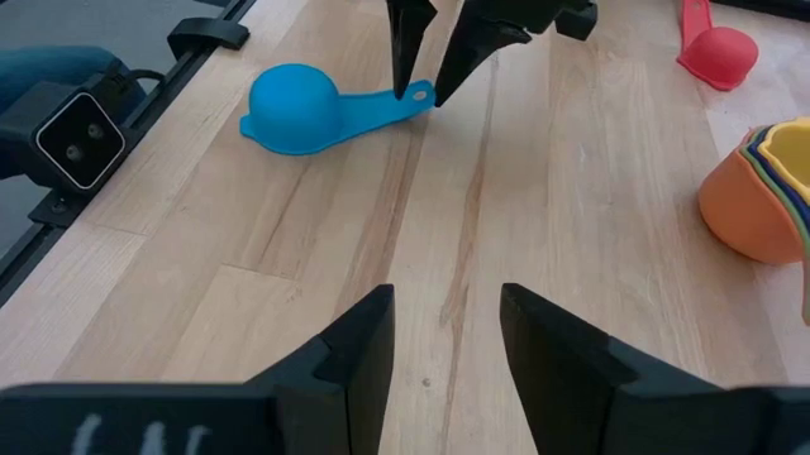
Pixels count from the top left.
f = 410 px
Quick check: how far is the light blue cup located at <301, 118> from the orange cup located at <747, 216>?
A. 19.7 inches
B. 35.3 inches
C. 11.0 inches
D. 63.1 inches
C

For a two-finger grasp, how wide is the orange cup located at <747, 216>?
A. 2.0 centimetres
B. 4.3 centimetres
B

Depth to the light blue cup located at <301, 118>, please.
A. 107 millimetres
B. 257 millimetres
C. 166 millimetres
B

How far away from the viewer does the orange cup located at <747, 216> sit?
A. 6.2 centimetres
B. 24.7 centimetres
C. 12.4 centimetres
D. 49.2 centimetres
B

